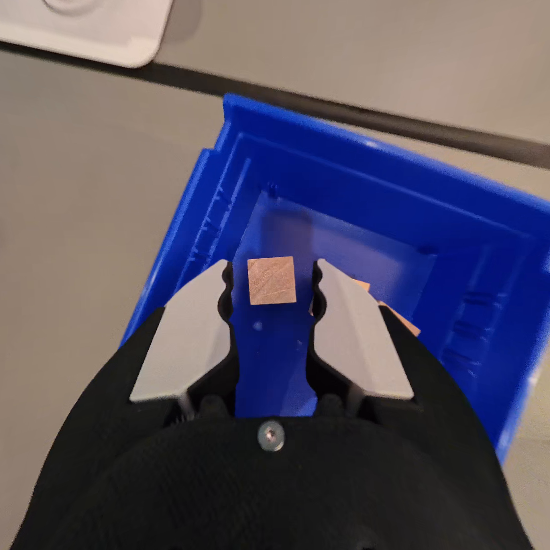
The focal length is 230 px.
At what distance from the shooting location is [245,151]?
0.18 m

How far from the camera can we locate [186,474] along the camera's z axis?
0.147 feet

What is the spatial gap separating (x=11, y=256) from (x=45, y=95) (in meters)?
0.18

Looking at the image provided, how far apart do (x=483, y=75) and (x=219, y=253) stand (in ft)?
1.02

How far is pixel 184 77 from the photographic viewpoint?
0.25 m

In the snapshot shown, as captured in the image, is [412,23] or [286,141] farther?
[412,23]

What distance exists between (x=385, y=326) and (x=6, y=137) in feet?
1.38

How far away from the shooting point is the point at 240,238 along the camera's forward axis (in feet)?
0.76

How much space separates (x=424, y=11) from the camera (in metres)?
0.23

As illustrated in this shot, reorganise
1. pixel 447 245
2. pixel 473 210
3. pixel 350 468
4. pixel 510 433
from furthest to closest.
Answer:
pixel 447 245
pixel 473 210
pixel 510 433
pixel 350 468

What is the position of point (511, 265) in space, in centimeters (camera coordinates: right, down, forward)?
(15.2, -0.6, 14.9)

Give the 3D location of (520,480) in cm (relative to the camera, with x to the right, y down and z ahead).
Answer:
(22.1, 18.5, 20.8)

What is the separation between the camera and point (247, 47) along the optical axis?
0.24 metres

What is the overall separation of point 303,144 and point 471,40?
0.25 metres

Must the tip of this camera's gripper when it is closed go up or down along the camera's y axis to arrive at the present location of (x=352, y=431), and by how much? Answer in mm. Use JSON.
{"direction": "down", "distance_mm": 41}

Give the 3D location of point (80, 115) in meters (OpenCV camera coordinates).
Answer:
(-0.215, -0.176, 0.255)

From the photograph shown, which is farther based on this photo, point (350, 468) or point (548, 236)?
point (548, 236)

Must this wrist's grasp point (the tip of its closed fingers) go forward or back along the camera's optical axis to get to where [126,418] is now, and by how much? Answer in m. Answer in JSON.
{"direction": "back", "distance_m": 0.088}

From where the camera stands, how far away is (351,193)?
181mm

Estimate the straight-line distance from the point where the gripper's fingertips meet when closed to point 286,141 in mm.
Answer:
83

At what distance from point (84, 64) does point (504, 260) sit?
0.44 metres

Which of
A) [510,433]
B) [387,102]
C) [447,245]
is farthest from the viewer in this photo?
[387,102]

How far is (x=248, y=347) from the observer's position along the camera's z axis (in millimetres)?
230

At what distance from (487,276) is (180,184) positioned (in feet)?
0.92

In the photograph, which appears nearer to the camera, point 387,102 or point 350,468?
point 350,468

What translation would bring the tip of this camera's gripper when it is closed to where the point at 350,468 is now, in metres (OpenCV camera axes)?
(0.016, 0.044, -0.100)

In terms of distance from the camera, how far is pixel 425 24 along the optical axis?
0.767 feet
